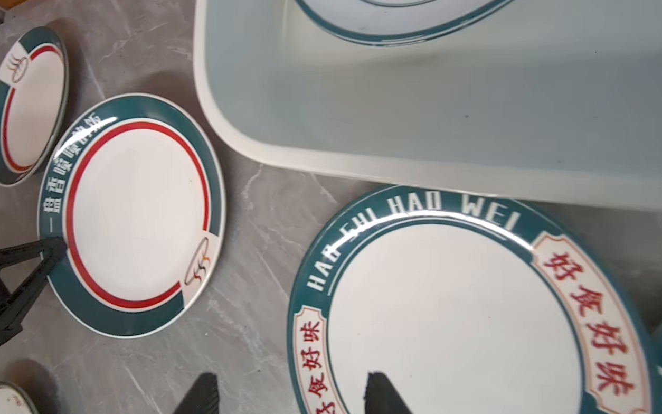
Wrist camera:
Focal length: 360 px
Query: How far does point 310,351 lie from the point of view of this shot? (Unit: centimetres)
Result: 24.3 centimetres
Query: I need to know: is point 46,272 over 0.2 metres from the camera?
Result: Yep
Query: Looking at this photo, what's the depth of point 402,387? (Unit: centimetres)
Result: 22.9 centimetres
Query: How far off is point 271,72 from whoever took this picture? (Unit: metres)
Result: 0.256 metres
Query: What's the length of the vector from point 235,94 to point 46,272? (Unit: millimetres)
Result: 252 millimetres
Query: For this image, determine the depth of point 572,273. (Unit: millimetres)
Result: 186 millimetres
